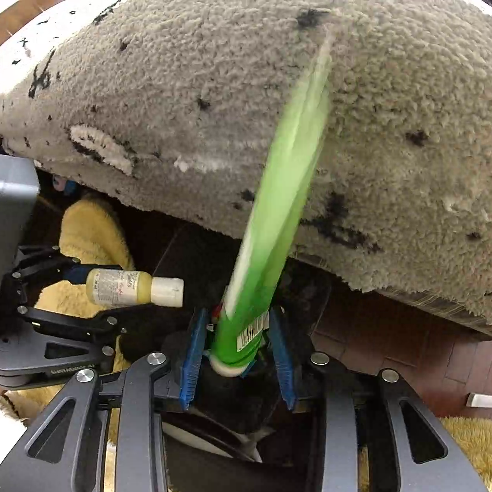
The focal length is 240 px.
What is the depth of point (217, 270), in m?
0.259
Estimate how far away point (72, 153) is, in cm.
20.8
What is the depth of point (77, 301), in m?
0.252
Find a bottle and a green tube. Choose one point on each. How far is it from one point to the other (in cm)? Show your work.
Bottle: at (119, 288), depth ≈ 16.6 cm
Green tube: at (275, 218), depth ≈ 7.9 cm
Offset across the image ≈ 10.8 cm
Depth offset = 16.6 − 7.9 = 8.7 cm
Total distance = √(offset across the image² + depth offset²) = √(10.8² + 8.7²) = 13.9 cm
